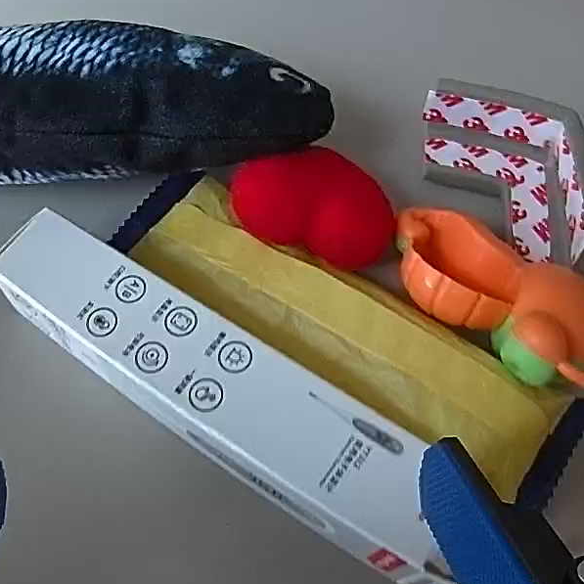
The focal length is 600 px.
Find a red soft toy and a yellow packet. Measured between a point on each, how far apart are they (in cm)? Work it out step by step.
Red soft toy: pixel (314, 203), depth ≈ 16.4 cm
Yellow packet: pixel (338, 321), depth ≈ 15.5 cm
Offset in the image plane ≈ 3.2 cm
Depth offset = 16.4 - 15.5 = 0.9 cm
Distance = √(offset in the image plane² + depth offset²) = √(3.2² + 0.9²) = 3.3 cm
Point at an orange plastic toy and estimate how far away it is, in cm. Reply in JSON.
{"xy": [515, 301], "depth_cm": 14.5}
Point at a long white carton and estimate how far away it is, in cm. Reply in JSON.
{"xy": [211, 389], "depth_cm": 14.1}
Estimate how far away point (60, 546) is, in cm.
15.0
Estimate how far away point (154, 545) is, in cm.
14.9
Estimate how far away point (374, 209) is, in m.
0.17
